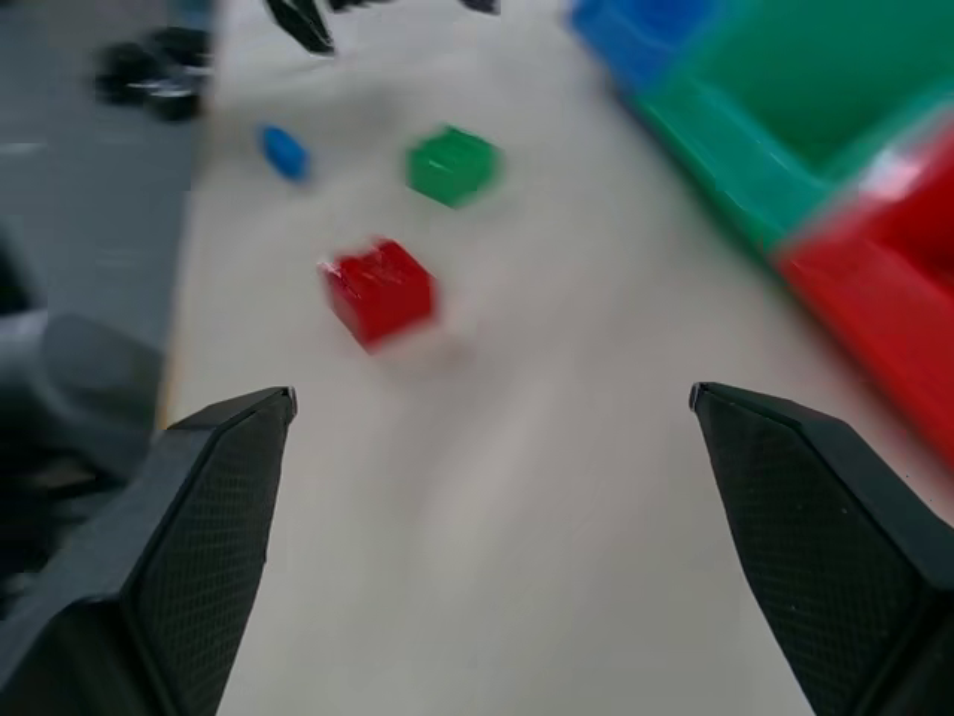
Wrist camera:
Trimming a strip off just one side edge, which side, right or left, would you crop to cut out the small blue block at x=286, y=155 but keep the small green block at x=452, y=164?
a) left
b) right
a
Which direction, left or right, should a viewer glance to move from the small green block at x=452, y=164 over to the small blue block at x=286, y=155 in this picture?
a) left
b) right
a
